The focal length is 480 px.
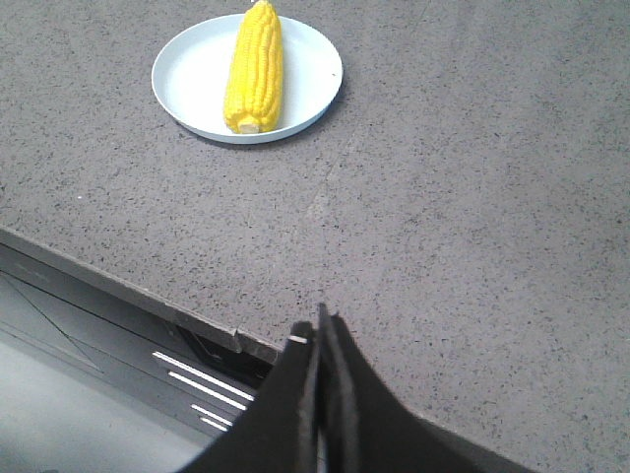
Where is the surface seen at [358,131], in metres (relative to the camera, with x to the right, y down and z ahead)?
(0.044, -0.088, 0.456)

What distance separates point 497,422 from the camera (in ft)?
1.01

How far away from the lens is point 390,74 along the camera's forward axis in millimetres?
505

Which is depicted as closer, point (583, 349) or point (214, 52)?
point (583, 349)

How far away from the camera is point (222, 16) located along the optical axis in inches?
21.98

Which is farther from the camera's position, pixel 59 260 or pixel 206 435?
pixel 206 435

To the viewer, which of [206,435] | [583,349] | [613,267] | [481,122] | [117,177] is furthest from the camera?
[206,435]

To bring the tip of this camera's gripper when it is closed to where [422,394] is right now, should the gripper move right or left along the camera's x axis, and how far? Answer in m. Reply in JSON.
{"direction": "right", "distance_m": 0.069}

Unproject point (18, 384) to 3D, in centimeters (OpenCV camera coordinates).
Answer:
(-65.9, 35.8, 109.6)

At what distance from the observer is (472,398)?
1.042 feet

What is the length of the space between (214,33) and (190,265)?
0.28m

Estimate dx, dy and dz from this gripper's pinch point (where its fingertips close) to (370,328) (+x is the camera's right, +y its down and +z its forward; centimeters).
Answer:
(3.9, 4.1, 22.7)

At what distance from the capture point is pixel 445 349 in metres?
0.34

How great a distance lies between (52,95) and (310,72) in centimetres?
25.4

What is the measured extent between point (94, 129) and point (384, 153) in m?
0.27

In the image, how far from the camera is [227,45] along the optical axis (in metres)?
0.52

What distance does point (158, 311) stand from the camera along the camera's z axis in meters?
0.38

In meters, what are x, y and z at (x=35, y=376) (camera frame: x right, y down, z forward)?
(-0.624, 0.343, 1.106)

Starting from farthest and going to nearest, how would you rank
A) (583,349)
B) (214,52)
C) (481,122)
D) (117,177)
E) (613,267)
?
1. (214,52)
2. (481,122)
3. (117,177)
4. (613,267)
5. (583,349)

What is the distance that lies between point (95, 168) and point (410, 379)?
1.023 feet

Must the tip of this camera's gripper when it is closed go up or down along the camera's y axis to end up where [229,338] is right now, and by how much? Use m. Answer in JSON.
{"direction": "down", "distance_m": 0.049}

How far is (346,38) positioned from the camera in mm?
538

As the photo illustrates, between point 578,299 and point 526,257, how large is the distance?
46mm

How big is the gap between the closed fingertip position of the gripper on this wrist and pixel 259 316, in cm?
23.7

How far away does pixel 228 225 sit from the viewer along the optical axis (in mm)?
392

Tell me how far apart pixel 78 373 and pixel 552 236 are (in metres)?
1.07

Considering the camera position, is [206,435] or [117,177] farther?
[206,435]
